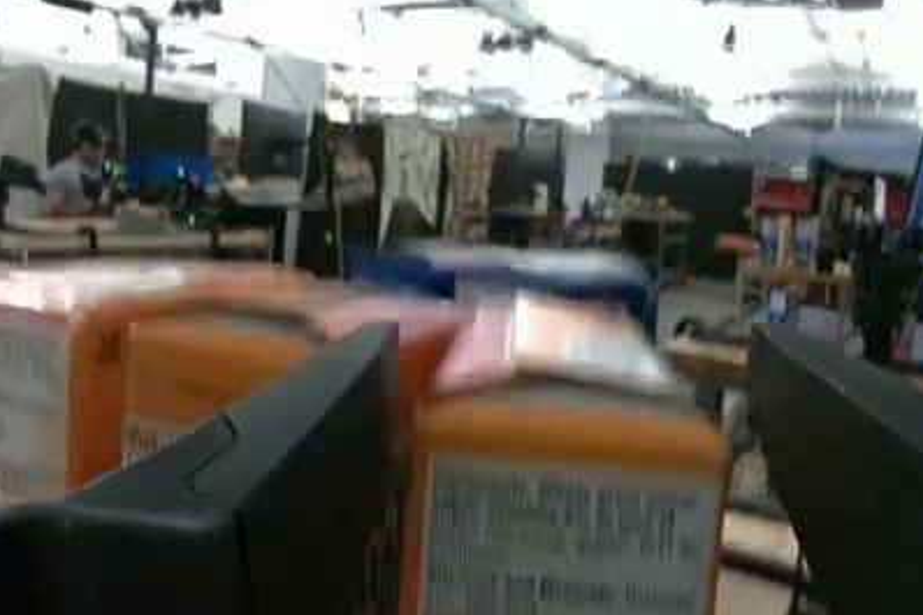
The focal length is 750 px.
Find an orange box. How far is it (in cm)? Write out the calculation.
Position in the image: (569, 453)
Edge pixels: (413, 462), (725, 492)
Size in the image = sqrt((725 - 413)**2 + (492 - 462)**2) = 313 px
Real size ~ 4.0 cm
Distance from the camera = focal length * real size / size in the image = 750 * 4.0 / 313 = 9.6 cm
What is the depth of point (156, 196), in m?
4.020
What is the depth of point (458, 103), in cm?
564.5
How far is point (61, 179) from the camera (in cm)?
351.2
